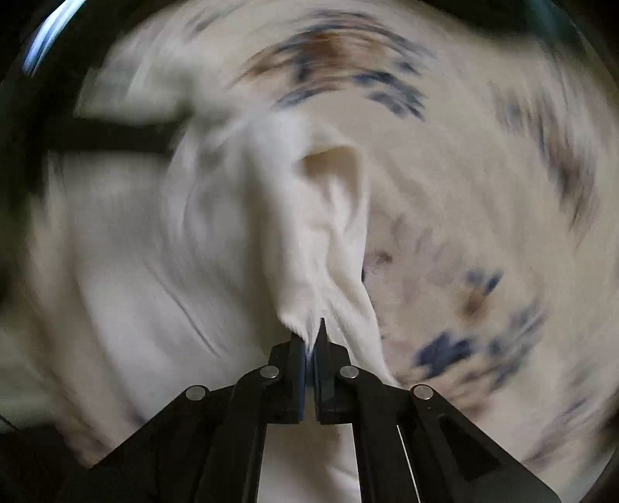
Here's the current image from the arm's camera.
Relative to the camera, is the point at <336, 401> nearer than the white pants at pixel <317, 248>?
Yes.
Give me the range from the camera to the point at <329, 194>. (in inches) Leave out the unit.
4.0
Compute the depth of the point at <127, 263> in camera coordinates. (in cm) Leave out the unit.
10.5
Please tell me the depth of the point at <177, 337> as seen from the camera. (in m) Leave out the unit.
0.102
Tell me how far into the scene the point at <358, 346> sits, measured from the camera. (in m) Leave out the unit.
0.092
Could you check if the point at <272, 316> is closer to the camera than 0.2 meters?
Yes.
